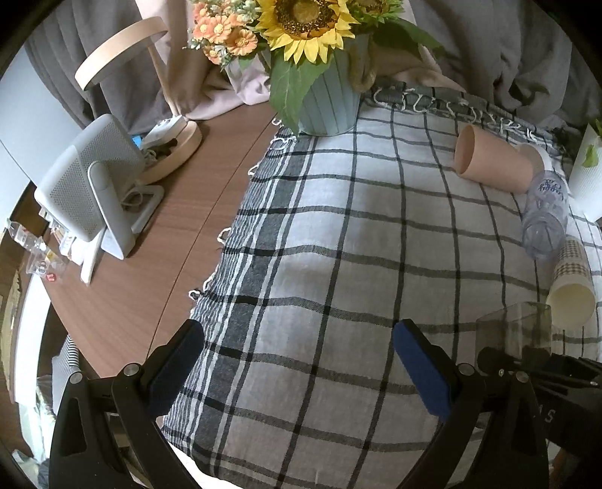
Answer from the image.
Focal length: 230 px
For the point at (189, 394) and the bare wooden tabletop at (157, 264), whose distance to the camera is larger?

The bare wooden tabletop at (157, 264), it's more distant.

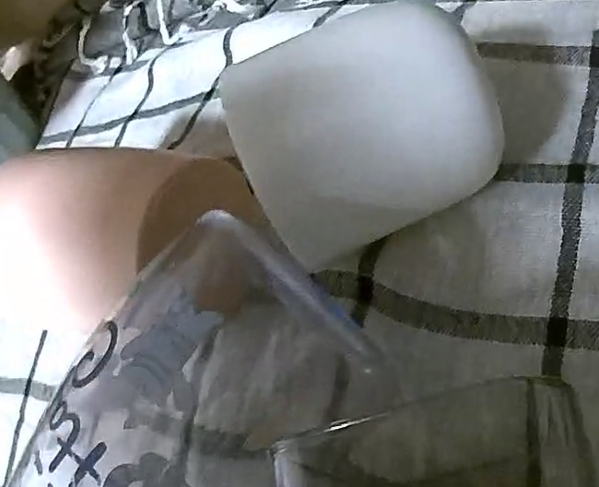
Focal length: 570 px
For the printed cup at (144, 469) and the point at (491, 142), whose distance to the camera is larger?

The point at (491, 142), it's more distant.

